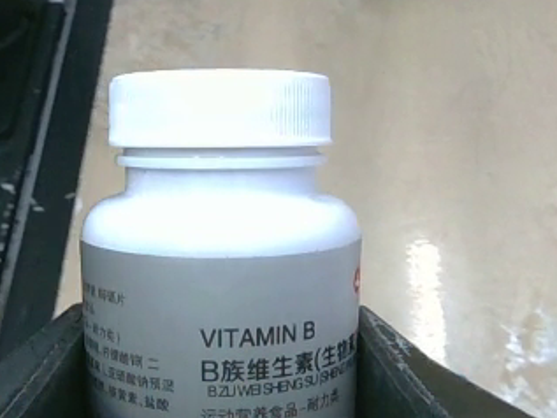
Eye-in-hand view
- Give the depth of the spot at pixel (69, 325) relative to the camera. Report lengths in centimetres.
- ~12.3 centimetres
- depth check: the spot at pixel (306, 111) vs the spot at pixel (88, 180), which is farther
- The spot at pixel (88, 180)
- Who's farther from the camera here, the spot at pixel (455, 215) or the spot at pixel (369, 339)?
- The spot at pixel (455, 215)
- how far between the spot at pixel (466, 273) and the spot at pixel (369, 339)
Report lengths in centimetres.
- ~27.5 centimetres
